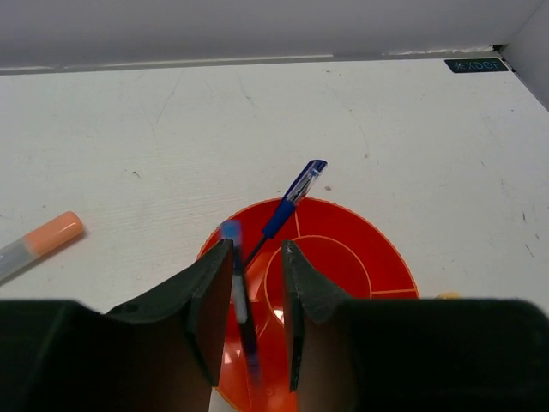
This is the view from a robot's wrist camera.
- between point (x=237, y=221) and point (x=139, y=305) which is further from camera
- point (x=237, y=221)
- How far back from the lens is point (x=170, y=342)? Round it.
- approx. 6 cm
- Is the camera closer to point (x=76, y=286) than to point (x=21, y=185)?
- yes
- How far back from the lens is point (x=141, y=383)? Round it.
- approx. 5 cm
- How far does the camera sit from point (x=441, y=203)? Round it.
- approx. 38 cm
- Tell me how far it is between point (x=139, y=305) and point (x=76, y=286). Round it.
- approx. 25 cm
